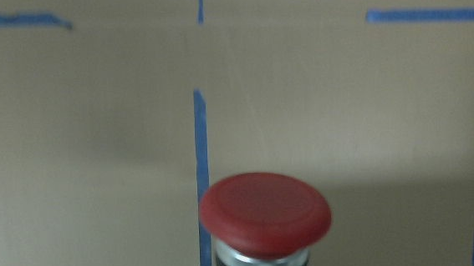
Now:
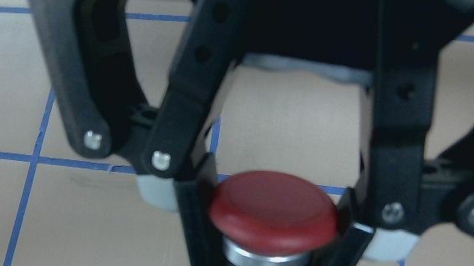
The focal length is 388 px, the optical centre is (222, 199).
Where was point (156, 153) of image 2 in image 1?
moved
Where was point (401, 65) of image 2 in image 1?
moved
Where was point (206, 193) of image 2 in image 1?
moved
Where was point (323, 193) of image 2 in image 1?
moved
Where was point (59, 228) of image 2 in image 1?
out of view
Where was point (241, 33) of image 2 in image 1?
moved
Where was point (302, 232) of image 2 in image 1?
moved
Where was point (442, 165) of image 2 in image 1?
moved
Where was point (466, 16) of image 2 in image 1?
moved
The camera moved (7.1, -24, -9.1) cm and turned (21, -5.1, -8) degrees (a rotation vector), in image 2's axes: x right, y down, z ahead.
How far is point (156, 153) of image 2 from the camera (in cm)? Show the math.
In image 1: it moved, so can't triangulate
Depth ≈ 10.4 cm
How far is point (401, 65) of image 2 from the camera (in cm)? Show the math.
In image 1: it moved, so can't triangulate
Depth ≈ 8.0 cm
